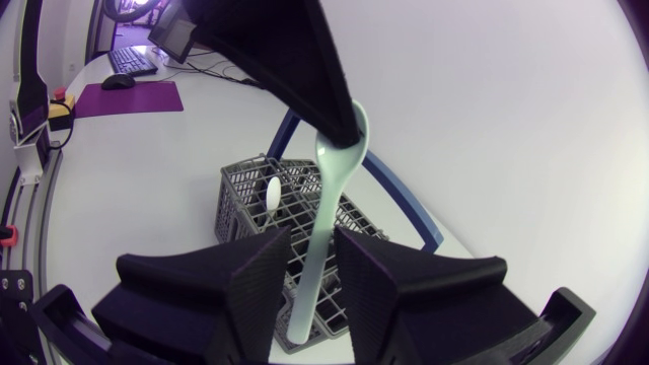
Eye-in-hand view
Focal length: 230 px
the pale green spoon at column 335, row 166/the spot at pixel column 117, row 144 closer to camera - The pale green spoon at column 335, row 166
front-most of the spot at pixel column 215, row 156, the spot at pixel column 410, row 38 - The spot at pixel column 215, row 156
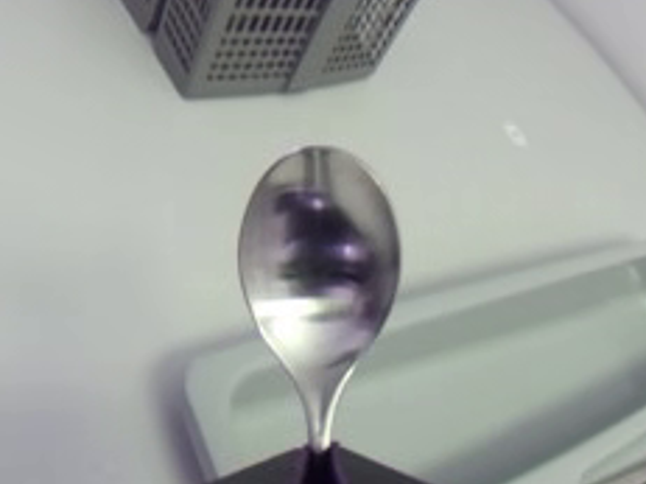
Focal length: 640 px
the spot at pixel column 552, row 177/the spoon at column 320, row 275 closer to camera - The spoon at column 320, row 275
front-most of the spot at pixel column 171, row 429, the spot at pixel column 569, row 244 - The spot at pixel column 171, row 429
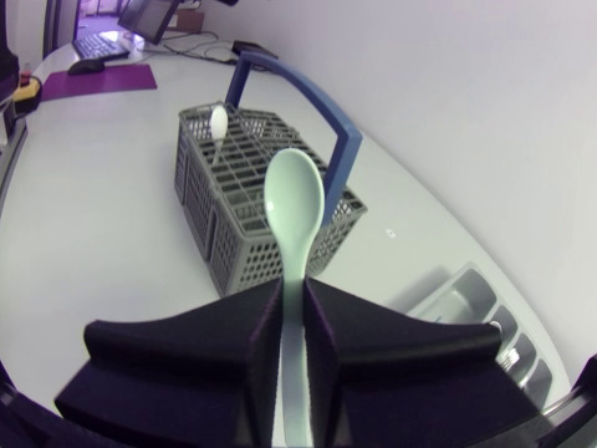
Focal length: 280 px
the spot at pixel column 464, row 110/the spoon at column 292, row 198 closer to camera - The spoon at column 292, row 198
front-most of the spot at pixel column 336, row 115, the spot at pixel column 367, row 20 - The spot at pixel column 336, row 115
